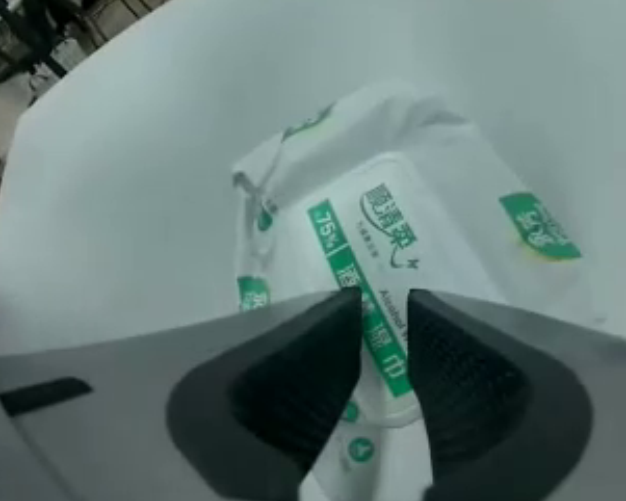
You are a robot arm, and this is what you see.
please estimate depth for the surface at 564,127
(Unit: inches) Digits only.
5.4
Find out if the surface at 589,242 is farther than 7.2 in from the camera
no
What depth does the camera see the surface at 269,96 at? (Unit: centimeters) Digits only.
22.2
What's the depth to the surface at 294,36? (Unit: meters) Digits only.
0.233
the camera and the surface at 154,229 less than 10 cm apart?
no
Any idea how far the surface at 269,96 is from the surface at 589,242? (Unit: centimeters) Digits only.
23.0
